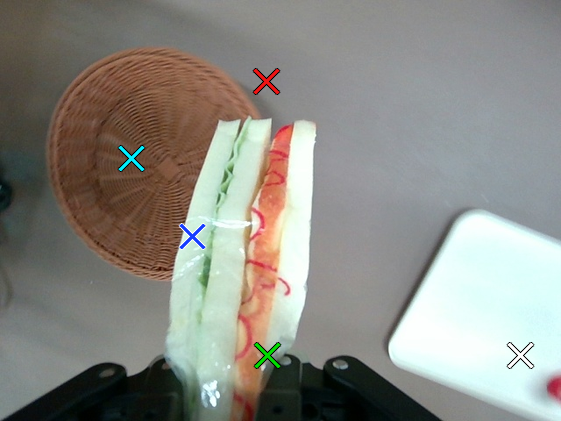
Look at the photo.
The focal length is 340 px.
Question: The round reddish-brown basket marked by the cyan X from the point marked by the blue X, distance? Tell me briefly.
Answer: 401 mm

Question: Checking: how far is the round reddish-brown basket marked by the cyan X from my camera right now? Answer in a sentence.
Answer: The camera is 468 mm from the round reddish-brown basket marked by the cyan X.

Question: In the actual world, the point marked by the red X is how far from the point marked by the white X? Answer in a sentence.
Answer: I get 554 mm.

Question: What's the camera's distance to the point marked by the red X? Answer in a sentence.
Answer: The point marked by the red X sits about 443 mm away.

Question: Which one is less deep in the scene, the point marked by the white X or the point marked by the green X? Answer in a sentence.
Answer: It looks like the point marked by the green X is nearer.

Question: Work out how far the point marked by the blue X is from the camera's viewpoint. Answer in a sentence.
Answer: The camera is 119 mm from the point marked by the blue X.

